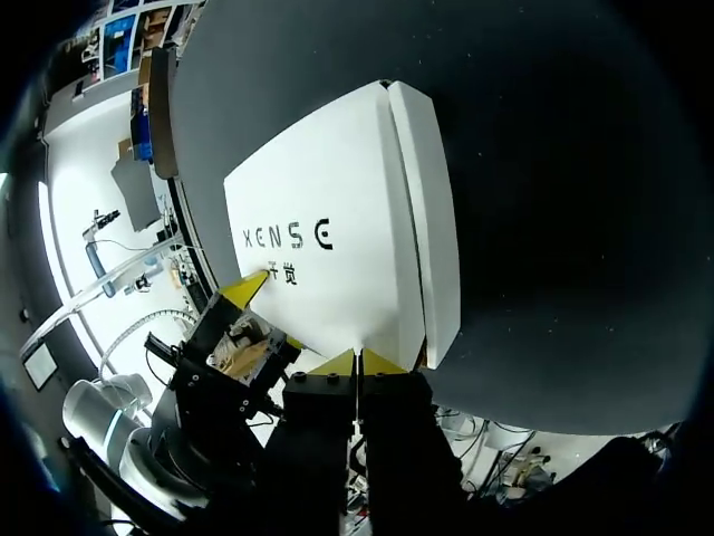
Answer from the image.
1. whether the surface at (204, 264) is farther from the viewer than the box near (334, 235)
yes
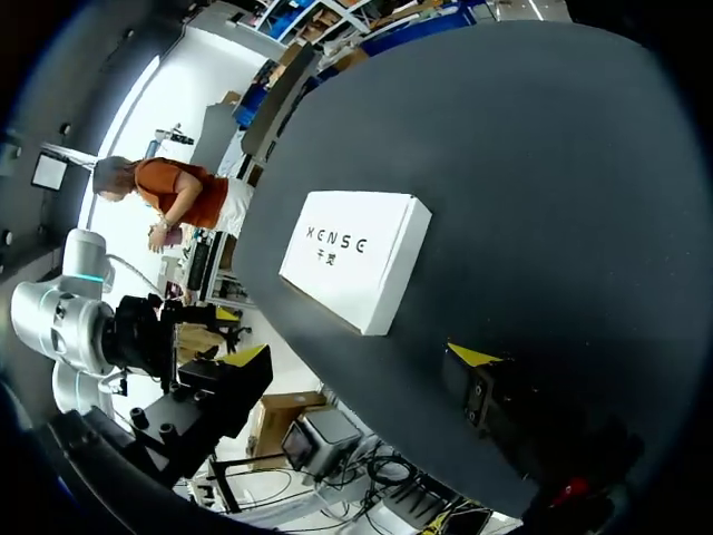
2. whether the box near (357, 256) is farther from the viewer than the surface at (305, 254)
no
